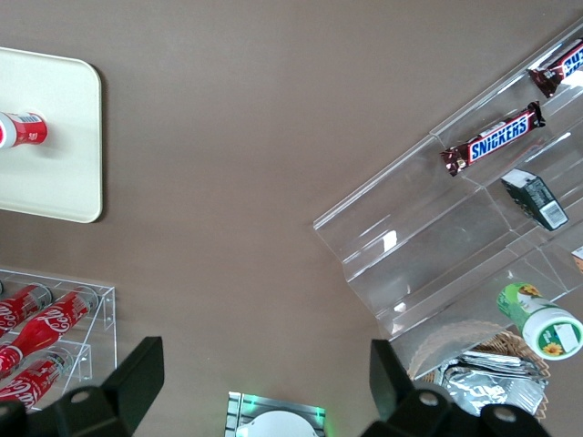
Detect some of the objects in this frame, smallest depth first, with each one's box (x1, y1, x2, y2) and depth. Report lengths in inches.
- chocolate bar: [440, 101, 546, 176]; 19.7 in
- clear plastic bin: [314, 137, 479, 281]; 22.7 in
- clear plastic bin: [392, 249, 567, 377]; 22.8 in
- clear plastic bin: [349, 189, 516, 317]; 23.3 in
- clear plastic shelf rack: [313, 18, 583, 377]; 23.7 in

